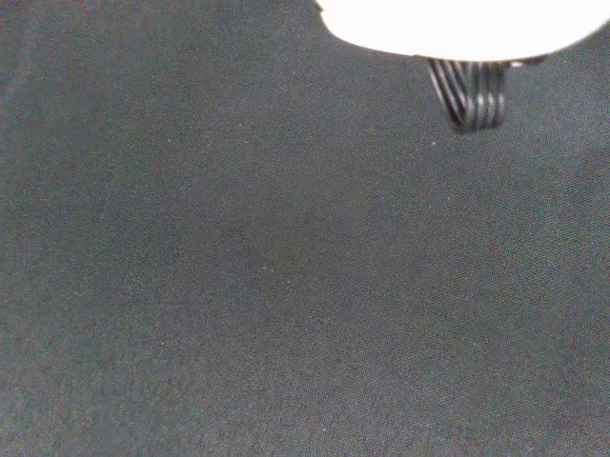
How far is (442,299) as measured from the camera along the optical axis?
0.21 m

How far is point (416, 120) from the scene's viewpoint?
222 mm

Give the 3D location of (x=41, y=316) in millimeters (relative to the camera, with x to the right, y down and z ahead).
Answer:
(-99, 33, 219)

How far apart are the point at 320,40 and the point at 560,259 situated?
0.12 metres

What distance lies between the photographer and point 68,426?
211 mm

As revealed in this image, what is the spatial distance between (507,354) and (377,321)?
0.05 metres

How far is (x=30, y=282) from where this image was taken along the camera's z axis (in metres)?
0.22

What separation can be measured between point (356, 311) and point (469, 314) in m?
0.04

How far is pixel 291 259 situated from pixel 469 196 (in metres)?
0.07

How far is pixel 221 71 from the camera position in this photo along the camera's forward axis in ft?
0.75

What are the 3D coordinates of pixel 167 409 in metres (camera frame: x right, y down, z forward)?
(-0.050, 0.065, 0.210)

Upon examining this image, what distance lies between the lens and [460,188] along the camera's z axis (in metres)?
0.22

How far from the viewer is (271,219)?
220 mm

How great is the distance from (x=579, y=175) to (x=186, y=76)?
153mm

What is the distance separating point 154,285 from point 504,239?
131 millimetres

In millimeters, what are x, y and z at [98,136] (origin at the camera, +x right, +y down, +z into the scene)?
(-82, -36, 229)

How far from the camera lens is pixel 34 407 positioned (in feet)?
0.70

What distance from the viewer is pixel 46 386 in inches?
8.44
